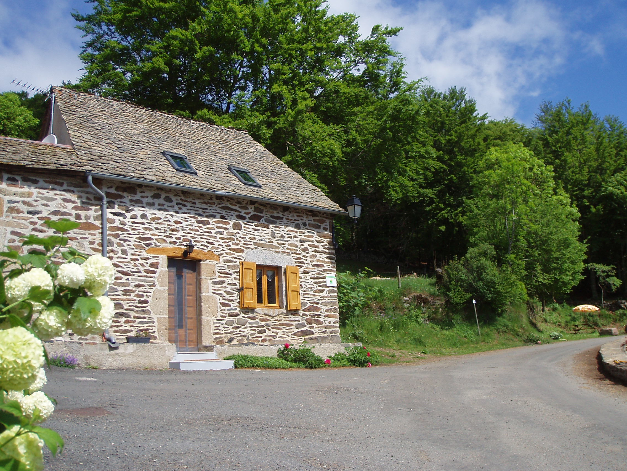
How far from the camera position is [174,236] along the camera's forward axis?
430 inches

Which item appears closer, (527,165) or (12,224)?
(12,224)

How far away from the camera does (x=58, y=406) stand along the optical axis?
537 cm

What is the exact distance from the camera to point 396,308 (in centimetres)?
1838

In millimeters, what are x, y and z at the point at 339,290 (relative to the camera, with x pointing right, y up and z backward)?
(805, -1681, -16172)

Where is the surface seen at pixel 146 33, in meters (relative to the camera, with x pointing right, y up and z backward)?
(-7.00, 8.43, -22.19)

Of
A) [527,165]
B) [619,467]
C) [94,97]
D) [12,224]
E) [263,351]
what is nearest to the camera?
[619,467]

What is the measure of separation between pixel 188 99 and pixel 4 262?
21081 millimetres

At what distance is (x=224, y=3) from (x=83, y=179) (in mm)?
13191

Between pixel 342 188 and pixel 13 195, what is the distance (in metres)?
16.3

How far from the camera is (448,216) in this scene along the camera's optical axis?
29.1m

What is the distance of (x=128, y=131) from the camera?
41.5ft

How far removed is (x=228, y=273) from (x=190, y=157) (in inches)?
123

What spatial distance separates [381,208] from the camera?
29969 millimetres

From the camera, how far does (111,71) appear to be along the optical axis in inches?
804

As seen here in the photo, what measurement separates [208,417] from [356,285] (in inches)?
467

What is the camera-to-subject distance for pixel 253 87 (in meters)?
22.2

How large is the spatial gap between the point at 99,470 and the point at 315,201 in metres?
9.97

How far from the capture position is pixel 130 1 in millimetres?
21719

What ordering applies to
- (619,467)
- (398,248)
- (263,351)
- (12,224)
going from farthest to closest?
(398,248) → (263,351) → (12,224) → (619,467)

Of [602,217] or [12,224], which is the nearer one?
[12,224]

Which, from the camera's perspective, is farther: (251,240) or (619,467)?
(251,240)

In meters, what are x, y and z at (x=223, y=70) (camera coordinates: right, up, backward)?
(-3.60, 6.57, -21.14)
